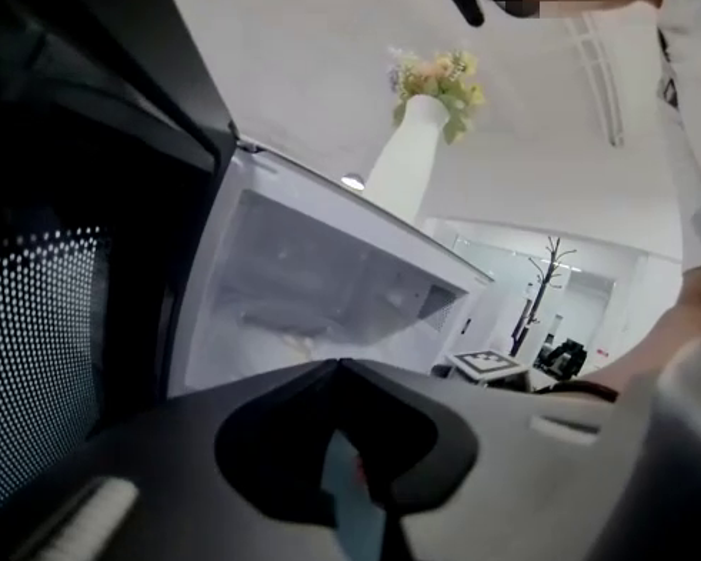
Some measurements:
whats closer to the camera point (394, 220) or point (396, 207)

Point (394, 220)

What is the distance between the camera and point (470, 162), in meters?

2.77 m

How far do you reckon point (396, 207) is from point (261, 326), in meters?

0.27 m

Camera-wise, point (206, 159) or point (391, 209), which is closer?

Point (206, 159)

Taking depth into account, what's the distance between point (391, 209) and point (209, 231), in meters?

0.25 m

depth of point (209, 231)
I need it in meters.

0.12 m

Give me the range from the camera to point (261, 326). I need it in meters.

0.31 m

